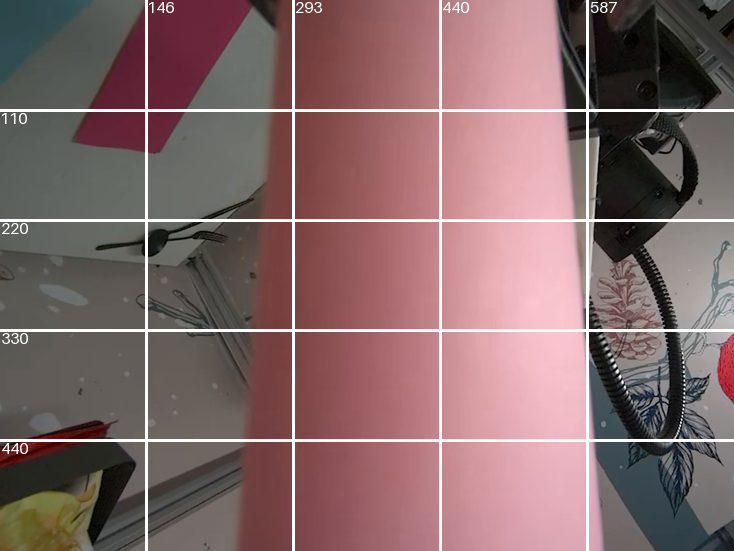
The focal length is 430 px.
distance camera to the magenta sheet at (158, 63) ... 59.9 cm
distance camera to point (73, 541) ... 46.5 cm
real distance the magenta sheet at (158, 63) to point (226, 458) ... 58.7 cm
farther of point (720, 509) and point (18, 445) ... Point (720, 509)
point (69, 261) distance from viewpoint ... 84.1 cm
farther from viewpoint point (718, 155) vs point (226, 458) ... Point (226, 458)
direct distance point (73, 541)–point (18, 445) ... 9.5 cm
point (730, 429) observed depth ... 60.3 cm
